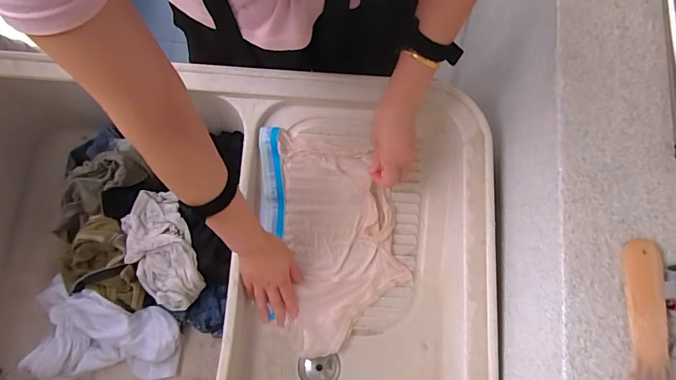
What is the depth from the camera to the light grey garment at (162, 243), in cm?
64.4
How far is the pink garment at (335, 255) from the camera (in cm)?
61.7
